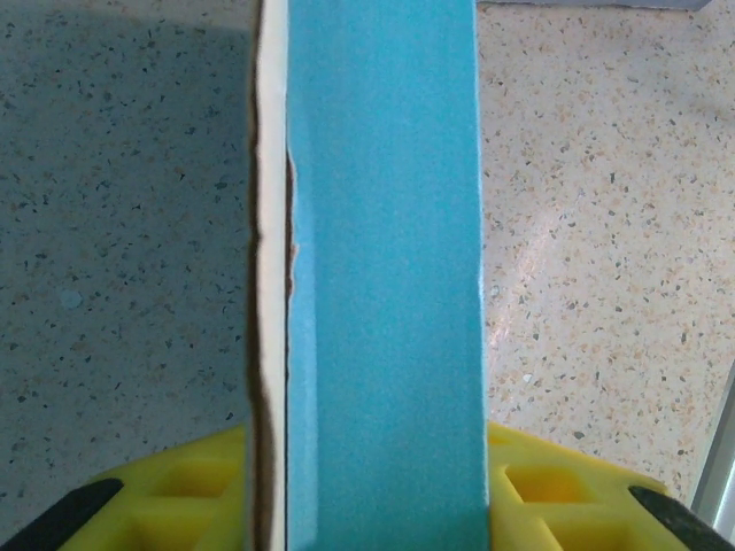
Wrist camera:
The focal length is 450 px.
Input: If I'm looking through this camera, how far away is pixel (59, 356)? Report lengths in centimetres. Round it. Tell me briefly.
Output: Close to 17 centimeters.
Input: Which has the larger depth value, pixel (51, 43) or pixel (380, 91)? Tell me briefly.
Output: Looks like pixel (51, 43).
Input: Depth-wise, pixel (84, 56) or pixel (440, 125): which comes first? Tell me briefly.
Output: Pretty sure it's pixel (440, 125).
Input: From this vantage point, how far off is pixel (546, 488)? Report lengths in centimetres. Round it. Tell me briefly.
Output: Its depth is about 7 centimeters.
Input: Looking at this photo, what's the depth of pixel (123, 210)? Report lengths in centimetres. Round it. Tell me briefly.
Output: Maybe 18 centimeters.
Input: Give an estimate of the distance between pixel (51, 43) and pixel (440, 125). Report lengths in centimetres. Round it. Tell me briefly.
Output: I'd say 19 centimeters.
